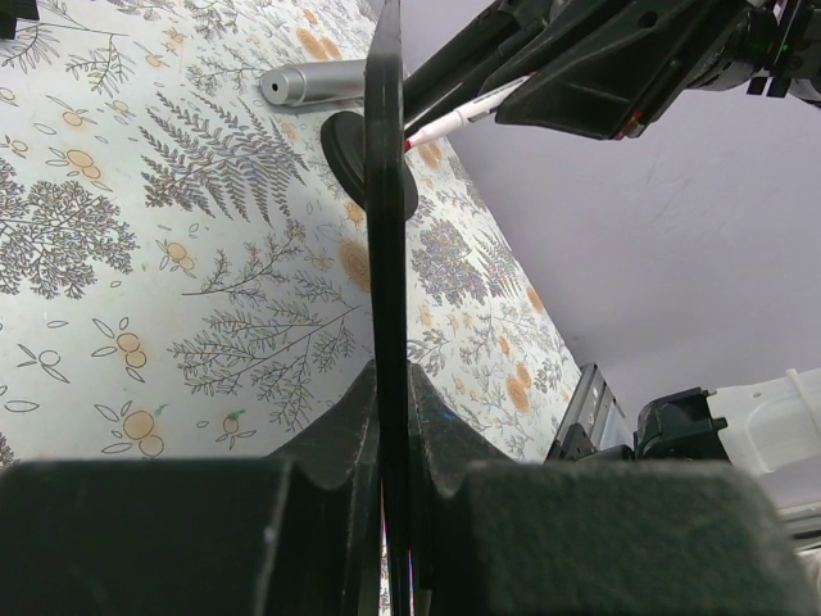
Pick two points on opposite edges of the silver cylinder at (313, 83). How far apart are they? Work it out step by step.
True span ≈ 3.1 cm
Opposite edges: (311, 64), (315, 103)
Apparent span = sqrt((315 - 311)^2 + (103 - 64)^2) = 39 px
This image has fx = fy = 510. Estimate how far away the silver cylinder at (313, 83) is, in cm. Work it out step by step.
Distance = focal length * true span / apparent span = 510 * 3.1 / 39 = 40.5 cm
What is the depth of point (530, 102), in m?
0.25
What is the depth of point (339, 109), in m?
0.48
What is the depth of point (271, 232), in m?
0.32
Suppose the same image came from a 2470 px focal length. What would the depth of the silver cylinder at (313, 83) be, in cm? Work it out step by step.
Distance = focal length * true span / apparent span = 2470 * 3.1 / 39 = 196.3 cm
